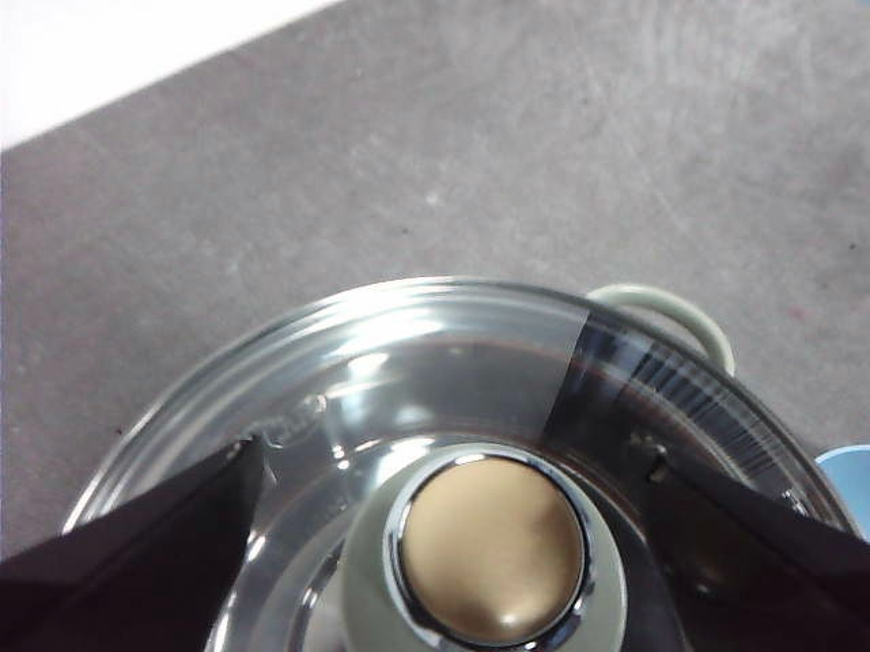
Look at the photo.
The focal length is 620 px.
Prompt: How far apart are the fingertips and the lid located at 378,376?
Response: 11.4 cm.

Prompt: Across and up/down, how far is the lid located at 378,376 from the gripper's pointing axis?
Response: Left by 2.6 cm and down by 3.2 cm.

